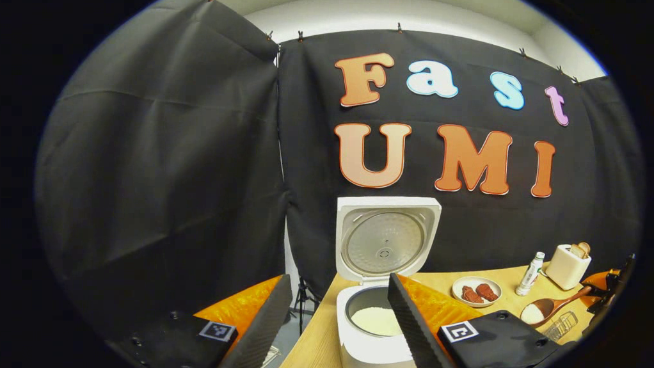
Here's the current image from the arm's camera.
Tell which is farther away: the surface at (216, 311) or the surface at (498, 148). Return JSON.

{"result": "surface at (498, 148)"}

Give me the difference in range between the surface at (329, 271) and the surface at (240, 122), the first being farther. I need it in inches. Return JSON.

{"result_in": 12.9}

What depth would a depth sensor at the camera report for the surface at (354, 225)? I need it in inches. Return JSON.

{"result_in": 17.0}

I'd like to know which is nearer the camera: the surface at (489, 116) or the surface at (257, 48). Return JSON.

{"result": "surface at (489, 116)"}

